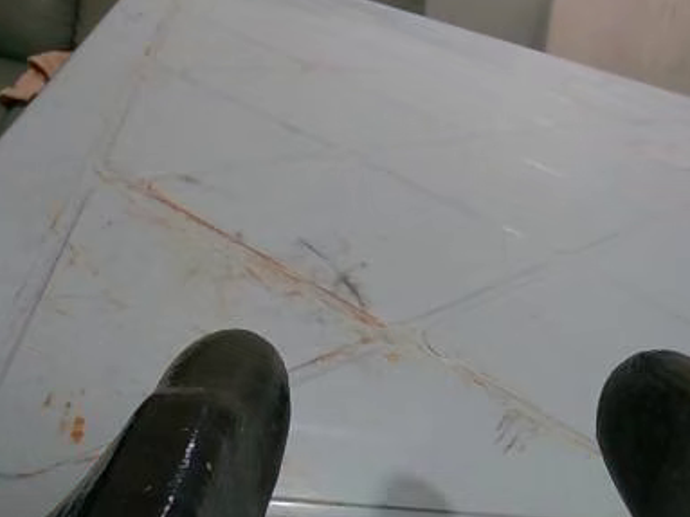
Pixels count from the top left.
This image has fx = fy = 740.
From where this photo was taken, how far away is point (190, 107) (millimetres)? Answer: 358 mm.
Camera-to-point (9, 229) range (millimetres)? Answer: 219 mm.
Given 40 mm, is point (269, 418) nearer the camera than that? Answer yes or no. Answer: No.
Which has more distance from the camera: point (451, 265) or point (321, 146)? Answer: Point (321, 146).
Work out how far point (530, 285) is from the camera's viewpoint. Use millimetres. Answer: 271 mm.
